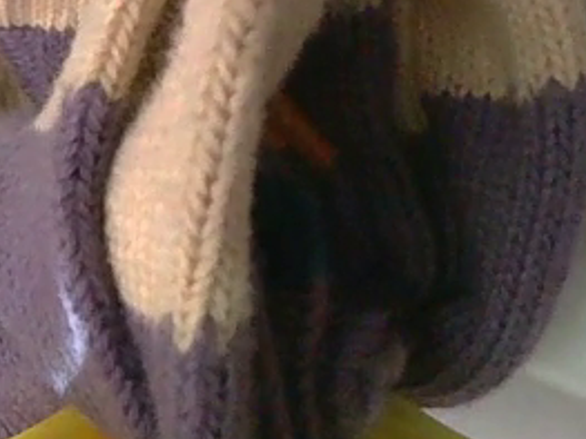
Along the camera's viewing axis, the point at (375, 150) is 8 centimeters out.
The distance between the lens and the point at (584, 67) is 7 centimeters.
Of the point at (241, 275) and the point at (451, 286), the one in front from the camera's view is the point at (241, 275).
